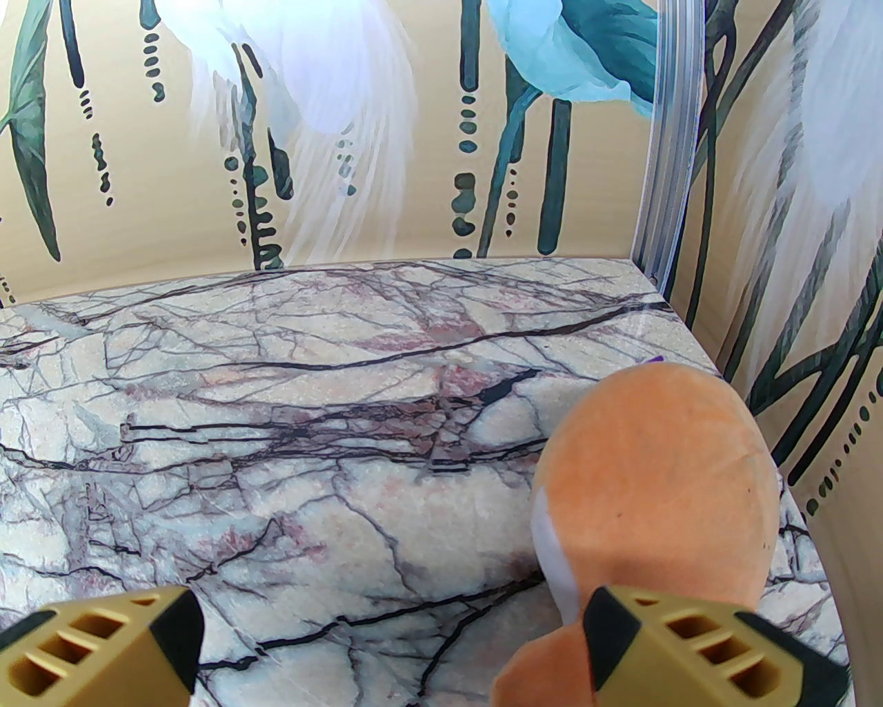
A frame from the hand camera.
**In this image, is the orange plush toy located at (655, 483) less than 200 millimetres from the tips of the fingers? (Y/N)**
Y

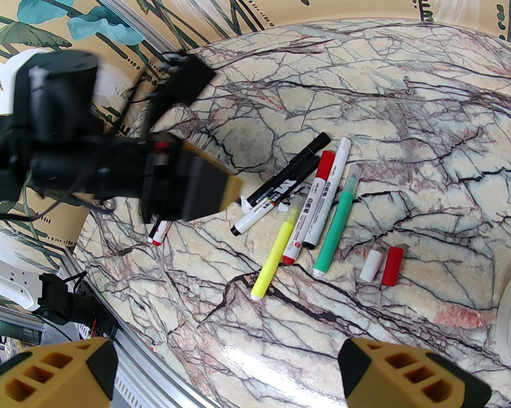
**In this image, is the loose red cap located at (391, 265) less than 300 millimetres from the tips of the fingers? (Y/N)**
Y

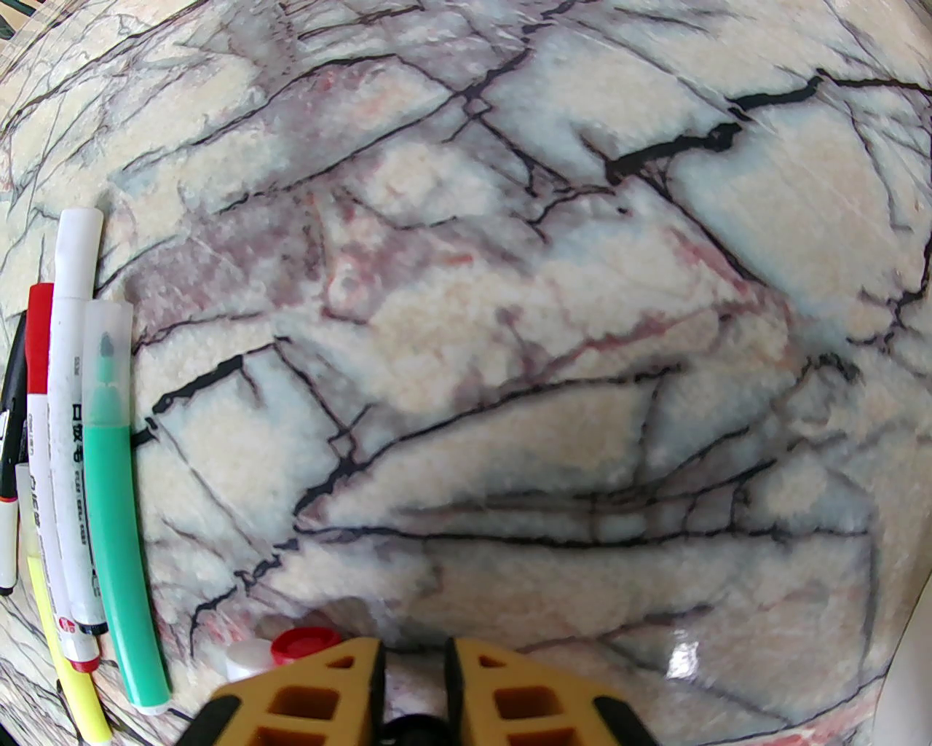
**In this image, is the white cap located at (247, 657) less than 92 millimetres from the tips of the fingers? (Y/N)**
Y

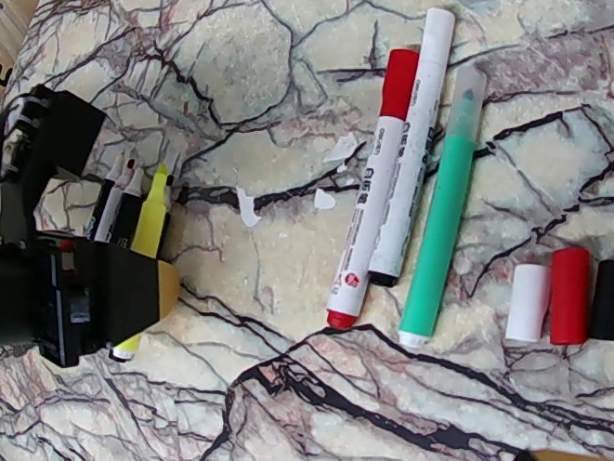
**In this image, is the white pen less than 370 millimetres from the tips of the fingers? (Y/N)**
Y

